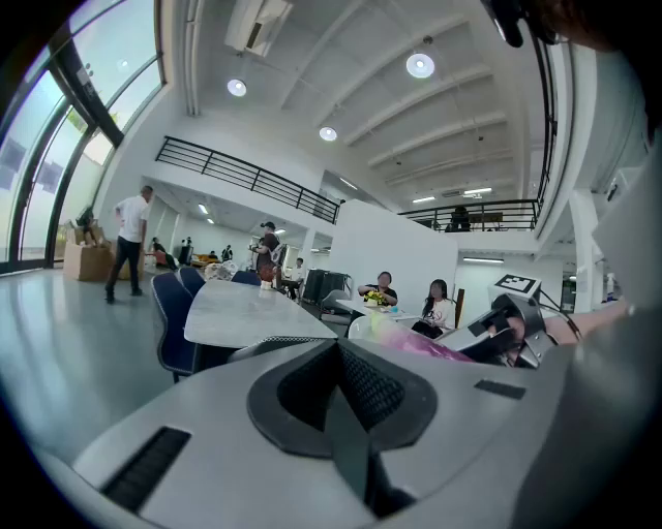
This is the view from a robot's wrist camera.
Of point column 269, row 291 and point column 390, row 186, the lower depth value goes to point column 269, row 291.
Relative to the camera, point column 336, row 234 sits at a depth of 5.21 metres.
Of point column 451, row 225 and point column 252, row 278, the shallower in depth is point column 252, row 278.
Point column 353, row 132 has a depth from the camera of 4.88 metres.
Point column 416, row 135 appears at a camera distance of 4.26 metres.
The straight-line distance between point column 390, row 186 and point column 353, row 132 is 3.32 metres.
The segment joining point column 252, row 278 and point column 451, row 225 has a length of 5.30 metres.
